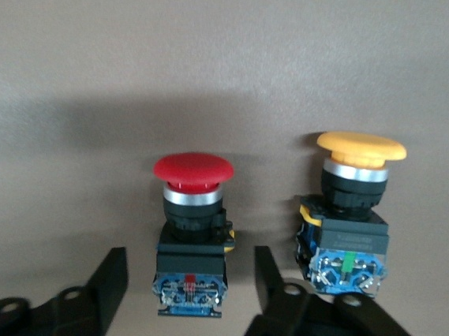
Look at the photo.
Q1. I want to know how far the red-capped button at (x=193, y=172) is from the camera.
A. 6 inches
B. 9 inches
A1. A. 6 inches

